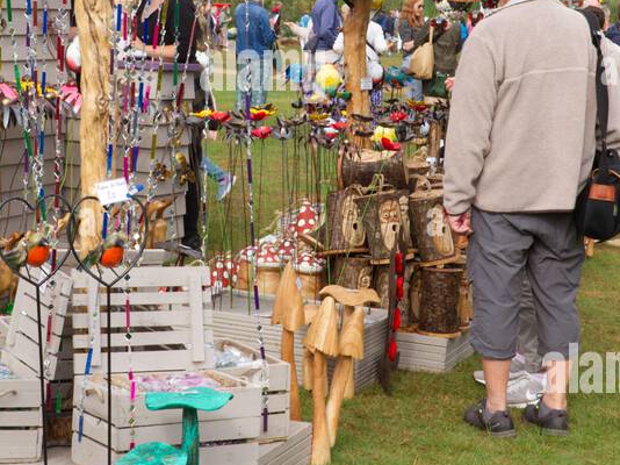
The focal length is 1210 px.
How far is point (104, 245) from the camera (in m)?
4.488
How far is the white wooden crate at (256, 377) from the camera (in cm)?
423.4
